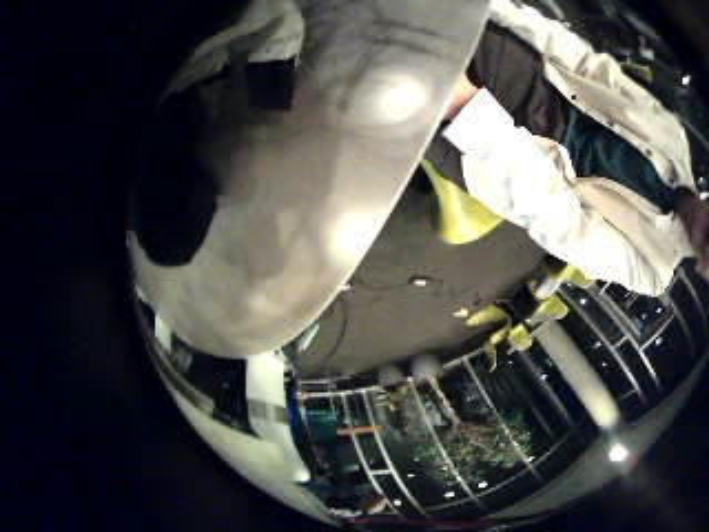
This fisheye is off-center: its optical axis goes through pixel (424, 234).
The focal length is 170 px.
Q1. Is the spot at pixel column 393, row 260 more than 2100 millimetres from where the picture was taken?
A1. no

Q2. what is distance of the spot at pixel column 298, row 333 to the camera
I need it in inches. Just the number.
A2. 5.4

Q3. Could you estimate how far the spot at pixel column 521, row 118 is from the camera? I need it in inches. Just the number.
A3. 11.5

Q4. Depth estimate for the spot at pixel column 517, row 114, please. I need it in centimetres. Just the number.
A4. 29.0

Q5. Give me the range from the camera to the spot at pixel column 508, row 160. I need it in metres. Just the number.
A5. 0.207

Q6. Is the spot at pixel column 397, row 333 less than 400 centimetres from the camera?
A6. yes

